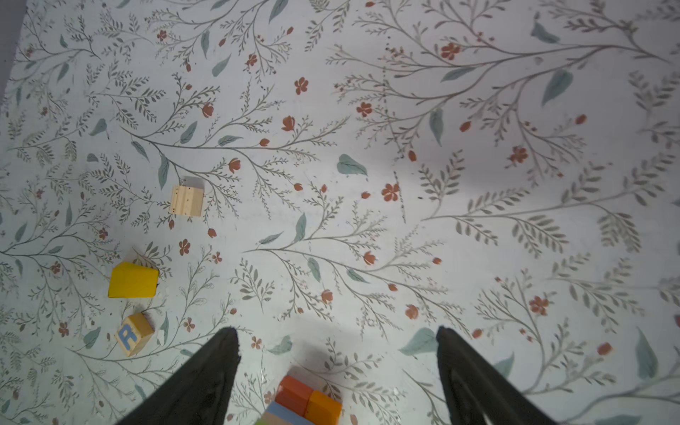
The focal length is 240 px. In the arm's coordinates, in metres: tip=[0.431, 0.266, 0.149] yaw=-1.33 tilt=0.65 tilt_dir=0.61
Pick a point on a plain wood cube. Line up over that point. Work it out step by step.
Plain wood cube: at (187, 197)
Where the gripper would land: (372, 284)
Gap right in the image ≈ -0.195 m
Gap up in the image ≈ 0.083 m
Image right, in the arm's axes = (cos(yaw), sin(yaw)) = (cos(-1.33), sin(-1.33)) = (0.238, -0.971)
Image up, in the arm's axes = (-sin(yaw), cos(yaw)) = (0.971, 0.238)
Move = gap right × image right + gap up × image up = -0.195 × (0.238, -0.971) + 0.083 × (0.971, 0.238) = (0.034, 0.209) m
New position = tip + move = (0.431, 0.266) + (0.034, 0.209) = (0.465, 0.475) m
Distance to move = √(0.034² + 0.209²) = 0.212 m
Lined up before the move (within 0.02 m)? 0.212 ≥ 0.02, so no
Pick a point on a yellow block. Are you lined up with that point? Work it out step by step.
Yellow block: at (133, 279)
Where the gripper would land: (372, 284)
Gap right in the image ≈ -0.262 m
Gap up in the image ≈ -0.002 m
Image right, in the arm's axes = (cos(yaw), sin(yaw)) = (cos(-1.33), sin(-1.33)) = (0.238, -0.971)
Image up, in the arm's axes = (-sin(yaw), cos(yaw)) = (0.971, 0.238)
Move = gap right × image right + gap up × image up = -0.262 × (0.238, -0.971) + (-0.002) × (0.971, 0.238) = (-0.064, 0.254) m
New position = tip + move = (0.431, 0.266) + (-0.064, 0.254) = (0.367, 0.520) m
Distance to move = √((-0.064)² + 0.254²) = 0.262 m
Lined up (within 0.02 m)? 0.262 ≥ 0.02, so no
